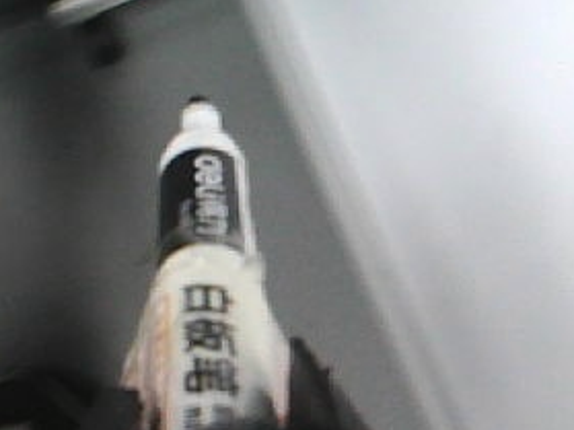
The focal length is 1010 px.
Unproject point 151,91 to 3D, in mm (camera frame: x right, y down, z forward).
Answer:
(-166, -151, 1229)

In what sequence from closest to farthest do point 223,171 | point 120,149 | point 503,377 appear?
point 223,171 → point 503,377 → point 120,149

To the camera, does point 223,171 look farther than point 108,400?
Yes

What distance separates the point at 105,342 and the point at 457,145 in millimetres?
807

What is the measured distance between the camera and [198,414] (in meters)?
0.103

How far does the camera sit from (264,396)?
108mm

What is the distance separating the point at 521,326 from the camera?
378 mm

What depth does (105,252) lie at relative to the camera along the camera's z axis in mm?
1169

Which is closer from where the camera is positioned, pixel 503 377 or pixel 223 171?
pixel 223 171

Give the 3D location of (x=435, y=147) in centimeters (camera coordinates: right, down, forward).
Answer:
(5.8, -2.7, 40.4)

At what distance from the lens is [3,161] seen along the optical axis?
1211 mm

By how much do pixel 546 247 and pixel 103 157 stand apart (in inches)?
35.54

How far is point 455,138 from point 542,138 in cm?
4.2

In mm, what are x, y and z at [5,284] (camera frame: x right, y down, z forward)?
(-328, 82, 1161)

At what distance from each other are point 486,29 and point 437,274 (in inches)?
3.95

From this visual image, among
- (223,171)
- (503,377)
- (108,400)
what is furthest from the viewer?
(503,377)

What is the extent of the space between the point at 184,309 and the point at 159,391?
18mm

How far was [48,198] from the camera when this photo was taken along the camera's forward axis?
1.193 meters

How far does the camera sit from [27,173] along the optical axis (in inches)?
47.43

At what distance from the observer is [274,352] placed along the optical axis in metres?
0.121

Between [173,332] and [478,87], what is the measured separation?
279 mm

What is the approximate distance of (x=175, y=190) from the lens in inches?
6.11
